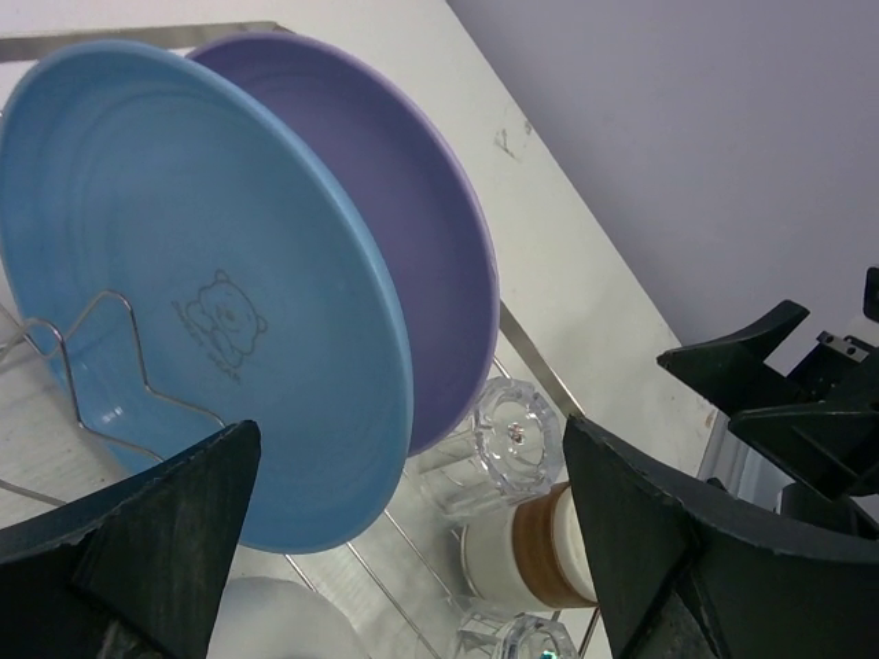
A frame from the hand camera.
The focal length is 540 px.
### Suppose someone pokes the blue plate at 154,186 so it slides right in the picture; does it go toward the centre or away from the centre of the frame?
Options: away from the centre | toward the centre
toward the centre

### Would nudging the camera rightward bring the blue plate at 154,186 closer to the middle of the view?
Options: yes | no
no

